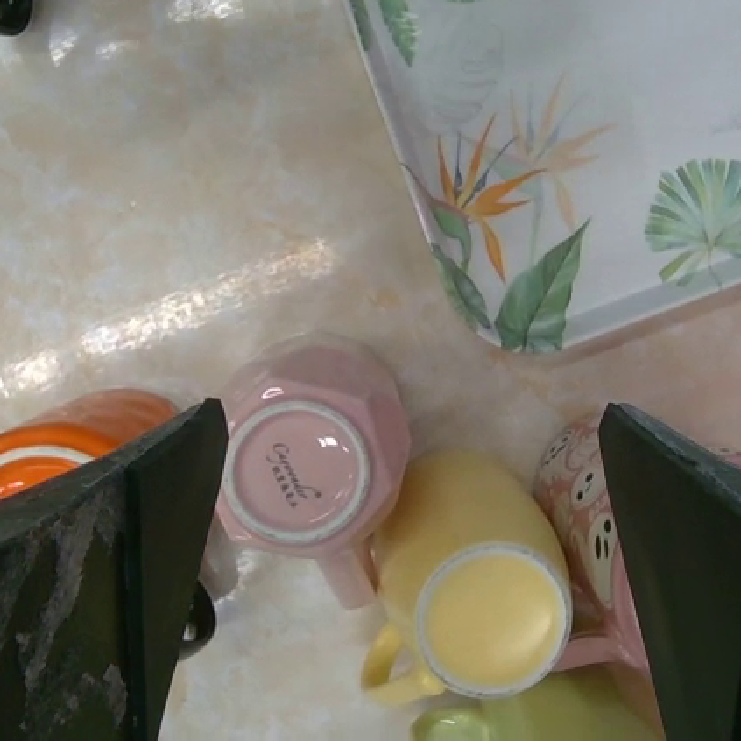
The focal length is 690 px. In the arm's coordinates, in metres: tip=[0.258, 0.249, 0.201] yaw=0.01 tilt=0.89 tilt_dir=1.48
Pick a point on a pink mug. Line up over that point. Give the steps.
Pink mug: at (319, 438)
Spot straight below the gripper: (382, 385)
Offset right in the picture ≈ -0.022 m
Offset up in the picture ≈ -0.016 m
Picture right, in the arm's axes = (cos(yaw), sin(yaw)) = (cos(0.01), sin(0.01)) = (1.000, 0.010)
Picture up, in the arm's axes = (-sin(yaw), cos(yaw)) = (-0.010, 1.000)
Move = offset right × picture right + offset up × picture up = -0.022 × (1.000, 0.010) + (-0.016) × (-0.010, 1.000) = (-0.022, -0.016) m
New position = tip + move = (0.258, 0.249) + (-0.022, -0.016) = (0.236, 0.233) m
Length of the move = √((-0.022)² + (-0.016)²) = 0.027 m
Already lined up (within 0.02 m)? 0.027 ≥ 0.02, so no
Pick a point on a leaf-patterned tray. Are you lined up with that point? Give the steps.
Leaf-patterned tray: at (650, 102)
Spot straight below the gripper: (382, 385)
Offset right in the picture ≈ 0.136 m
Offset up in the picture ≈ 0.136 m
Picture right, in the arm's axes = (cos(yaw), sin(yaw)) = (cos(0.01), sin(0.01)) = (1.000, 0.010)
Picture up, in the arm's axes = (-sin(yaw), cos(yaw)) = (-0.010, 1.000)
Move = offset right × picture right + offset up × picture up = 0.136 × (1.000, 0.010) + 0.136 × (-0.010, 1.000) = (0.135, 0.137) m
New position = tip + move = (0.258, 0.249) + (0.135, 0.137) = (0.393, 0.386) m
Length of the move = √(0.135² + 0.137²) = 0.192 m
Lined up (within 0.02 m)? 0.192 ≥ 0.02, so no
